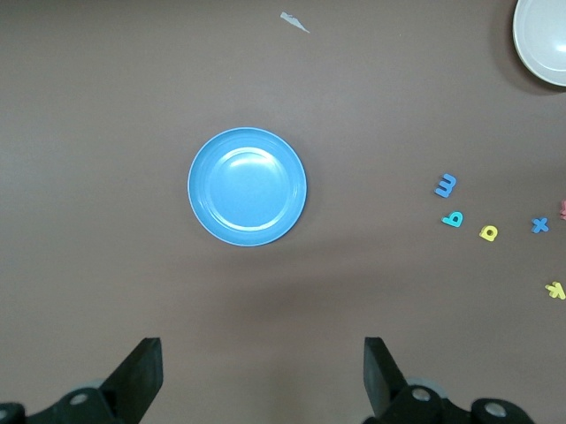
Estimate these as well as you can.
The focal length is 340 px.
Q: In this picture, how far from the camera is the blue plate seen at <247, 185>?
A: 586 millimeters from the camera.
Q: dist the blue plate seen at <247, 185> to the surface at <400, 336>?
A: My estimate is 385 millimeters.
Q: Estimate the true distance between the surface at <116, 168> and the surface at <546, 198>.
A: That's roughly 742 millimeters.
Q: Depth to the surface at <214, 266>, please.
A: About 611 millimeters from the camera.
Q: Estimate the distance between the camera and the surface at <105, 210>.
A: Roughly 603 millimeters from the viewpoint.
